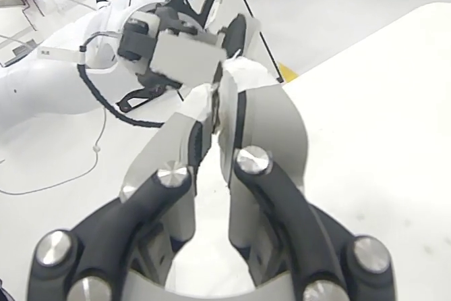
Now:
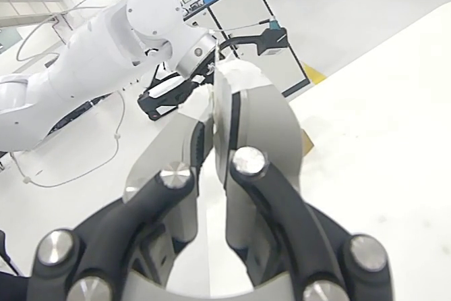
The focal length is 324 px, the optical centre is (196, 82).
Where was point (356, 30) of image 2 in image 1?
[329, 33]
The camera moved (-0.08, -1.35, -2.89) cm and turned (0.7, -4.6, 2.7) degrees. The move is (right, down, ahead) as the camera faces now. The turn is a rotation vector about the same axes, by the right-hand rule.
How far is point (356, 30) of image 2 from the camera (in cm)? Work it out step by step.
Match in image 1: (329, 33)
Lens distortion: small
With the camera's turn undone = (329, 33) rotated by (-0.7, 4.6, -2.7) degrees = (358, 28)
Parallax in x = 358 - 356 = 2 px, too small to triangulate
Depth by eye ≈ 264.6 cm
